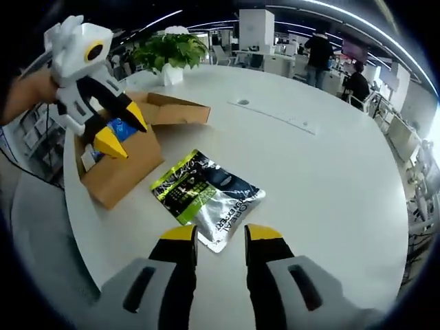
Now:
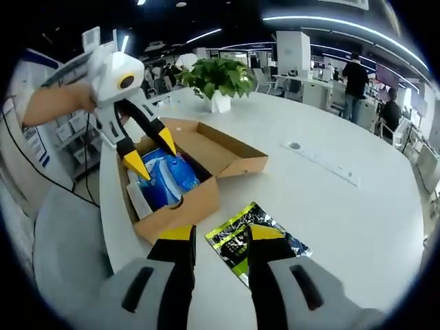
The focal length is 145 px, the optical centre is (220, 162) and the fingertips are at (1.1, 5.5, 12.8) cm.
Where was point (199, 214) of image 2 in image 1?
[144, 166]
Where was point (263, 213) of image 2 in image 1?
[206, 159]
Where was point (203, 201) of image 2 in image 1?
[145, 153]
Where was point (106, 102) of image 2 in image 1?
[71, 78]
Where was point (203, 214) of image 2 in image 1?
[149, 168]
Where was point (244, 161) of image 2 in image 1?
[178, 108]
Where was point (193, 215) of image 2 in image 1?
[138, 167]
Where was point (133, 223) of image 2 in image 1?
[81, 178]
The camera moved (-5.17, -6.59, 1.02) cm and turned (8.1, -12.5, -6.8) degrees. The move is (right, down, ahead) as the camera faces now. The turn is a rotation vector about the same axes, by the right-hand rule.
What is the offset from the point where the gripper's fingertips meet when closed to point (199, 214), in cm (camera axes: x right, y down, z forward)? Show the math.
Match in image 1: (144, 166)
Lens distortion: too large to triangulate
Estimated depth ≈ 25.1 cm
Right of the camera ≈ -3.8 cm
Down from the camera ≈ 9.5 cm
From the fingertips = (right, down, depth) - fingertips = (-3.8, 9.5, 25.1) - (1.1, 5.5, 12.8) = (-4.9, 4.0, 12.3) cm
Between the fingers? no
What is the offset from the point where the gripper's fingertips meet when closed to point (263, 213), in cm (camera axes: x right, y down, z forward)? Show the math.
Match in image 1: (206, 159)
Lens distortion: too large to triangulate
Estimated depth ≈ 26.3 cm
Right of the camera ≈ 8.4 cm
Down from the camera ≈ 10.0 cm
From the fingertips = (right, down, depth) - fingertips = (8.4, 10.0, 26.3) - (1.1, 5.5, 12.8) = (7.3, 4.5, 13.5) cm
Between the fingers? no
